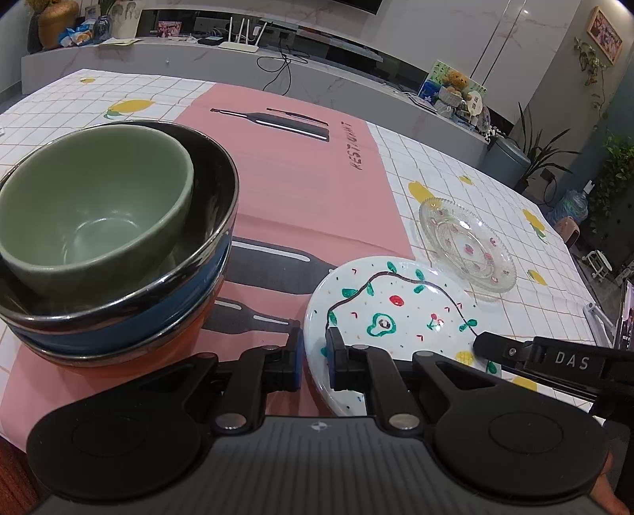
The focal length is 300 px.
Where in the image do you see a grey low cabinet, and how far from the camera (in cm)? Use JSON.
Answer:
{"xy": [357, 75], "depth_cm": 135.4}

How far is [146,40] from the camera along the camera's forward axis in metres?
1.031

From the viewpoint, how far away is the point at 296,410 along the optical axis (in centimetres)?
15.1

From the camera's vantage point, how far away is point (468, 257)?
0.312m

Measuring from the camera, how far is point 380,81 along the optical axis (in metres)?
1.428

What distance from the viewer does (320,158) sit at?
0.347m

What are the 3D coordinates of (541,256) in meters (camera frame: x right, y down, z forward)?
(0.396, -0.015, 0.416)

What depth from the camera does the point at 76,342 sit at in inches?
2.67

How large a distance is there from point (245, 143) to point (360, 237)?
0.586 ft

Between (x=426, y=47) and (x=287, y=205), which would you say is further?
(x=426, y=47)

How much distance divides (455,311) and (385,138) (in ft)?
1.234

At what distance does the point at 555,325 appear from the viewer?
0.974ft

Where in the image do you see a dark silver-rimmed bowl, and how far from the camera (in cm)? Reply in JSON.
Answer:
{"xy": [216, 186], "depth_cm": 11.7}

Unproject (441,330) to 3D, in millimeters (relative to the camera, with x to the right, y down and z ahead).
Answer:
(91, 48, 201)

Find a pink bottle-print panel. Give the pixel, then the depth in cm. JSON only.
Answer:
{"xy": [309, 190], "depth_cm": 29.4}

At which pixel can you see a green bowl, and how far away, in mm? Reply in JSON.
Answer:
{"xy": [91, 214], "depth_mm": 123}

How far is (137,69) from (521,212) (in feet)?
5.744

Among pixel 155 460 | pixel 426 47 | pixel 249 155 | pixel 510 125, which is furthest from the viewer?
pixel 510 125

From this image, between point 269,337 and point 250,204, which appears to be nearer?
point 269,337

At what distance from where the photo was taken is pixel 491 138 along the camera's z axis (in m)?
1.355

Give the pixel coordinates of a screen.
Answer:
(624, 317)

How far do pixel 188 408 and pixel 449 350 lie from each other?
18.1 cm
